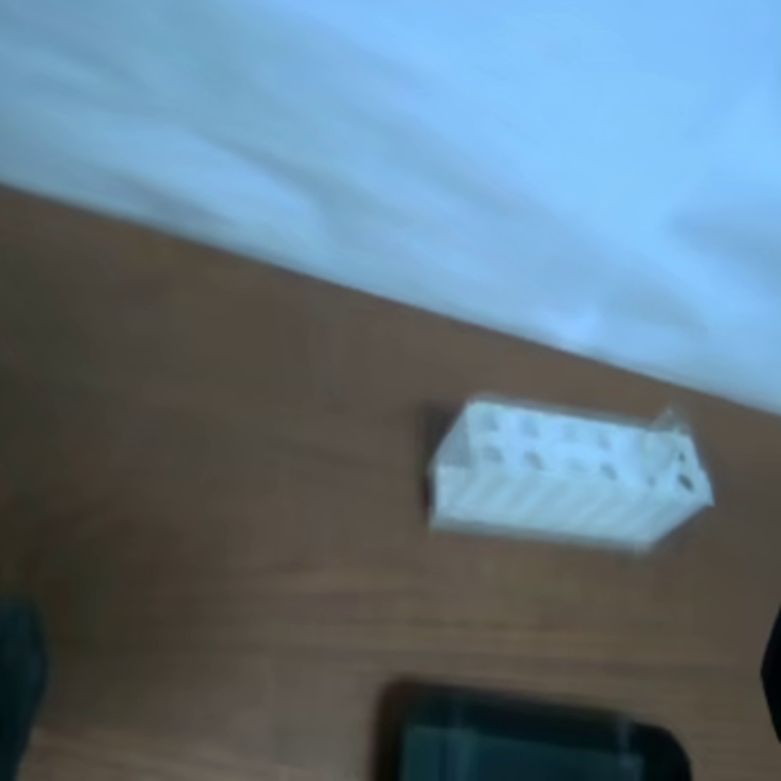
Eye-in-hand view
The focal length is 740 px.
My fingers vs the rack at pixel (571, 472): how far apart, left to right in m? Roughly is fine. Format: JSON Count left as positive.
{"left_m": -0.09}
